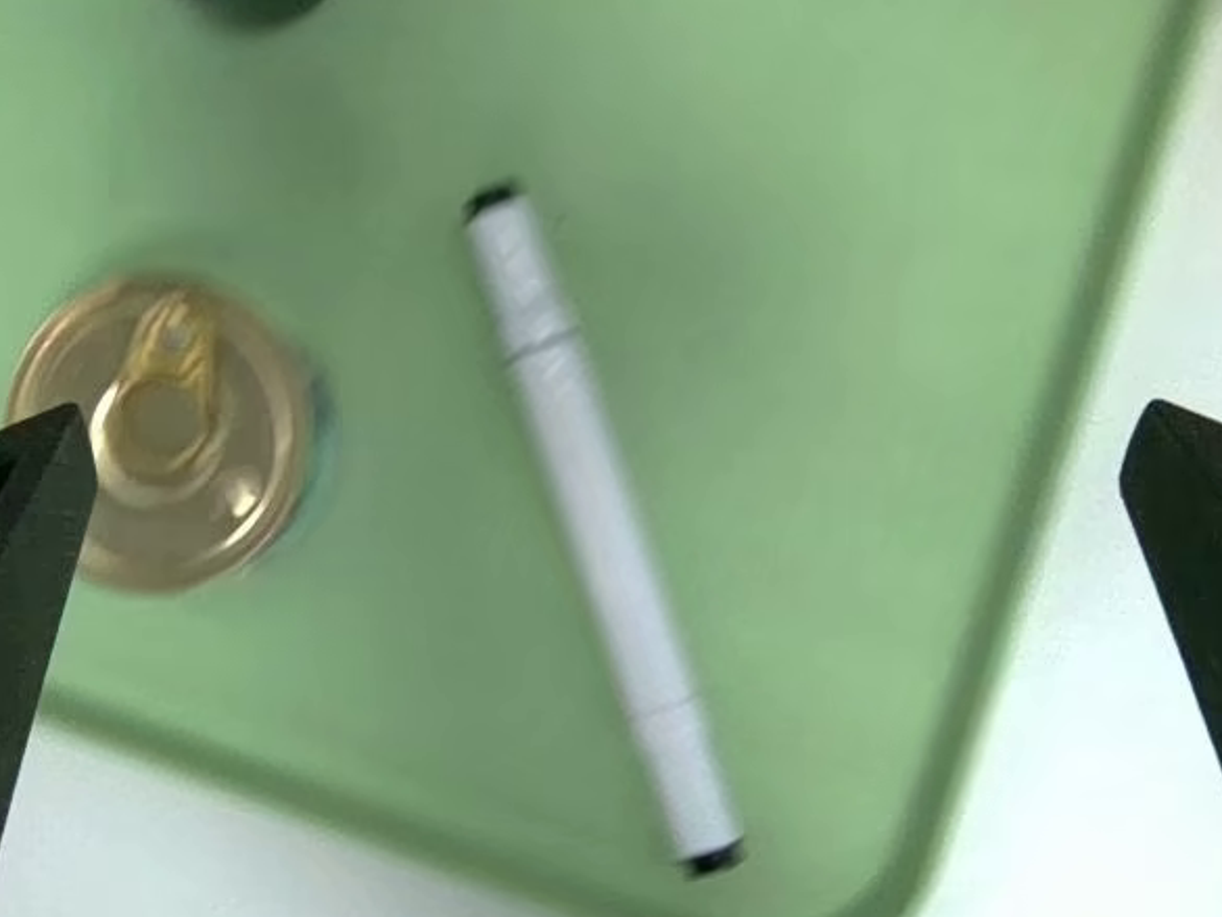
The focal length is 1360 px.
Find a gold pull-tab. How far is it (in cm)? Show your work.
Pixel: (155, 427)
Opposite edges: (143, 481), (202, 303)
Span in the image = √((202 - 143)² + (481 - 303)²) = 188 px
Real span ≈ 3.9 cm
Depth = focal length × real span / span in the image = 1360 × 3.9 / 188 = 28.2 cm
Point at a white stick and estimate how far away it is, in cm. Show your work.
Pixel: (546, 354)
Opposite edges: (491, 191), (716, 870)
Span in the image = √((716 - 491)² + (870 - 191)²) = 715 px
Real span ≈ 15.1 cm
Depth = focal length × real span / span in the image = 1360 × 15.1 / 715 = 28.7 cm
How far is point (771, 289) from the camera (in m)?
0.294
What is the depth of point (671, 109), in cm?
29.9
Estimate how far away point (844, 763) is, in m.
0.291
